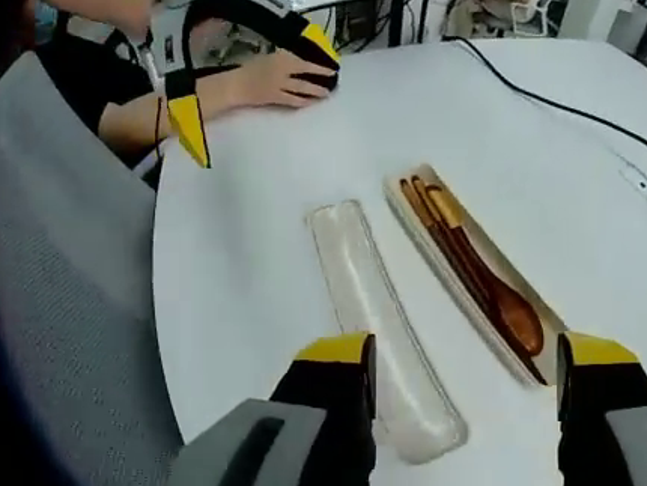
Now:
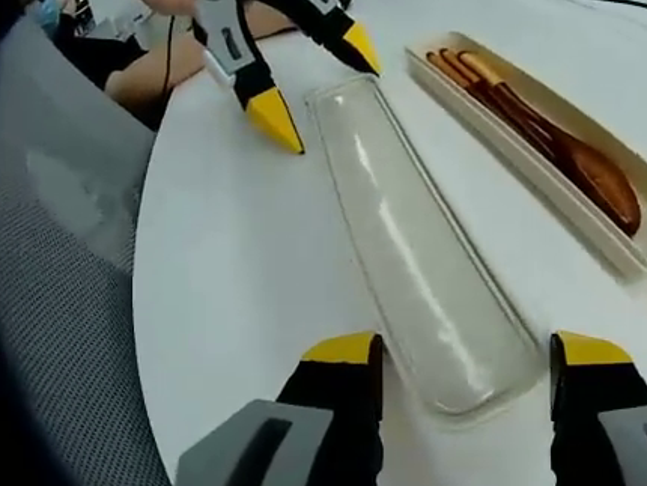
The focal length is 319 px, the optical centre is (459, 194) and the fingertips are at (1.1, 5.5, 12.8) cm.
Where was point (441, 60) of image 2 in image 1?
[413, 190]
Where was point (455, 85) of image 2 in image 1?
[420, 222]
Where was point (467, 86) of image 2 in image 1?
[430, 225]
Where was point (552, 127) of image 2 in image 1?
[490, 273]
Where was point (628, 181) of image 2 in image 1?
[539, 318]
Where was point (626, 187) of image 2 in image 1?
[536, 323]
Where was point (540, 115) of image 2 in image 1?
[483, 260]
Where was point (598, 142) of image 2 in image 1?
[521, 289]
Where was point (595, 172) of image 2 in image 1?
[514, 311]
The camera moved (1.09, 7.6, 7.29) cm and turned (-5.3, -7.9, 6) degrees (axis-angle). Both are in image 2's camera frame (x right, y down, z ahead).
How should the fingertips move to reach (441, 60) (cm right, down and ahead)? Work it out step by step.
Match in image 1: (413, 190)
Lens distortion: too large to triangulate
Estimated depth ≈ 23.8 cm
Right of the camera ≈ -1.5 cm
Down from the camera ≈ -10.6 cm
Offset = (right, down, depth) - fingertips = (-1.5, -10.6, 23.8) - (1.1, 5.5, 12.8) = (-2.6, -16.1, 11.0) cm
Between the fingers? no
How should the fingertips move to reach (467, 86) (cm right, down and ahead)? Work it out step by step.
Match in image 1: (430, 225)
Lens distortion: small
Without the rotation = (430, 225) rotated by (5.3, 7.9, -6) degrees = (476, 196)
Disparity in y = 196 - 86 = 110 px
Pixels from centre = 196 - 194 = 2 px
Depth = (focal length * move down - pixels from centre * move ahead) / disparity = (319 * 7.6 - 2 * 7.29) / 110 = (2424.4 - 14.58) / 110 = 2409.82 / 110 = 21.9 cm
Right of the camera ≈ 0.5 cm
Down from the camera ≈ -7.7 cm
Offset = (right, down, depth) - fingertips = (0.5, -7.7, 21.9) - (1.1, 5.5, 12.8) = (-0.6, -13.2, 9.1) cm
Between the fingers? no
